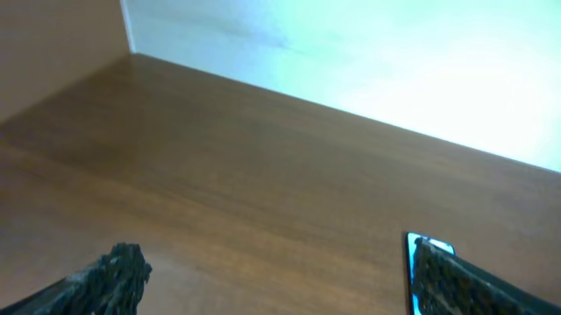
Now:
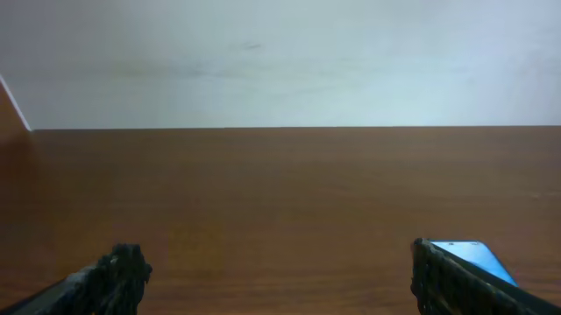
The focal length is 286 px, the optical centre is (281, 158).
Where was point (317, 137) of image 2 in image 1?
[362, 127]
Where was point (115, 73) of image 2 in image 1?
[215, 26]
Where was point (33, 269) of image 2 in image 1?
[160, 171]
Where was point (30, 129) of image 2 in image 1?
[134, 50]
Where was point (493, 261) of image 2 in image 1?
hidden
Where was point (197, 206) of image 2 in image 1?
[263, 159]
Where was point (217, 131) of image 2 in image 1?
[283, 97]
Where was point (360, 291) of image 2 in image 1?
[360, 249]
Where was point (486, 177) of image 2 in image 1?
[482, 202]
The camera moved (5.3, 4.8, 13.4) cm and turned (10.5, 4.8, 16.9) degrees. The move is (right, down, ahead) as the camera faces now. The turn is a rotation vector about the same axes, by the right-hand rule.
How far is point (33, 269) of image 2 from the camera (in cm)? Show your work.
Match in image 1: (160, 171)
Lens distortion: small
With the camera's turn undone = (160, 171) rotated by (-10.5, -4.8, -16.9) degrees = (144, 267)
Parallax in x = 144 − 33 = 111 px
Pixels from centre = 144 − 281 = -137 px
Depth = (focal length × move right − pixels from centre × move ahead) / parallax = (286 × 5.3 − (-137) × 13.4) / 111 = (1515.8 − (-1835.8)) / 111 = 3351.6 / 111 = 30.2 cm
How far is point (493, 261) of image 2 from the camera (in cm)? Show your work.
Match in image 1: hidden, so can't triangulate
Depth ≈ 29.2 cm
